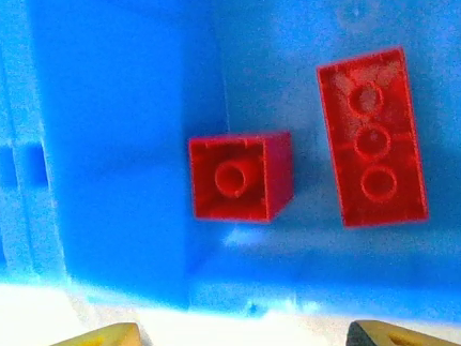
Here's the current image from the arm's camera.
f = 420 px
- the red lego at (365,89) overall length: 6.4 cm
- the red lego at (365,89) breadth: 3.1 cm
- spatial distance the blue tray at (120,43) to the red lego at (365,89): 9.1 cm
